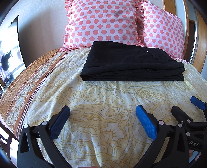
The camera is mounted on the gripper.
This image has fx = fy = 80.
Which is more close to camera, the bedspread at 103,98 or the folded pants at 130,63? the bedspread
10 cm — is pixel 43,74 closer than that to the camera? no
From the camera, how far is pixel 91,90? 0.142 m
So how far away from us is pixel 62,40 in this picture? 0.490 m
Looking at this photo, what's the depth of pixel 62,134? 0.081 m
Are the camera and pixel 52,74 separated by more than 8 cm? yes
